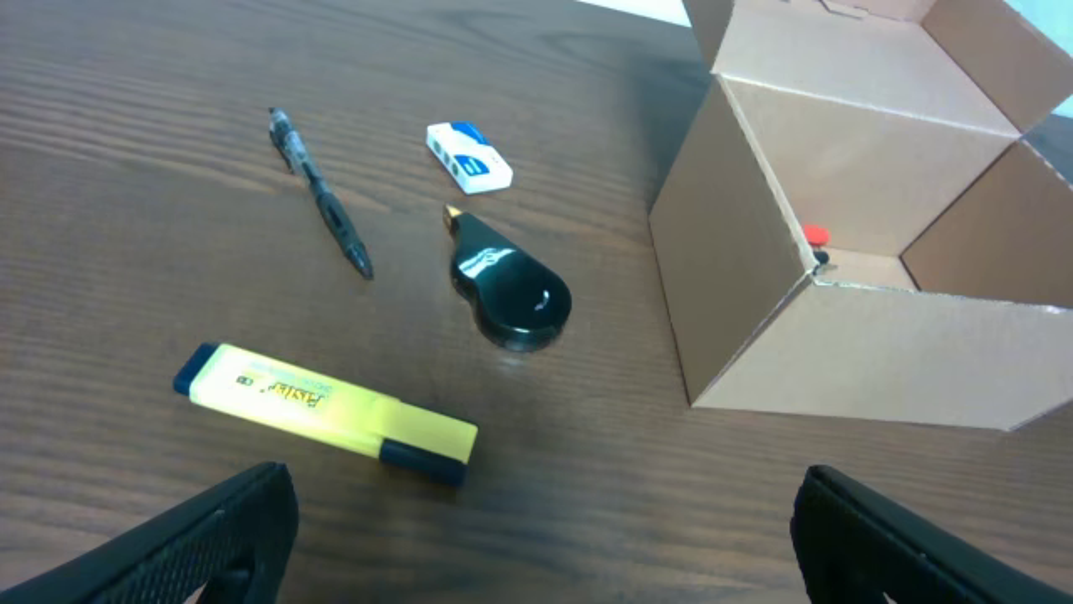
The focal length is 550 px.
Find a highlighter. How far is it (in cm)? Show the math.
Position in the image: (232, 380)
Endpoints: (186, 366), (468, 455)
Span in the image = √((468 - 186)² + (455 - 366)²) = 296 px
Actual span ≈ 11.4 cm
Depth = focal length · actual span / span in the image = 550 · 11.4 / 296 = 21.2 cm
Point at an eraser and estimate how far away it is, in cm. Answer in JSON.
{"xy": [471, 160], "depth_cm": 31.9}
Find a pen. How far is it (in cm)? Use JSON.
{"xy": [280, 131], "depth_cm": 30.8}
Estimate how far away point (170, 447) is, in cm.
20.0
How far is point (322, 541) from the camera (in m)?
0.192
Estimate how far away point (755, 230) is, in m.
0.224
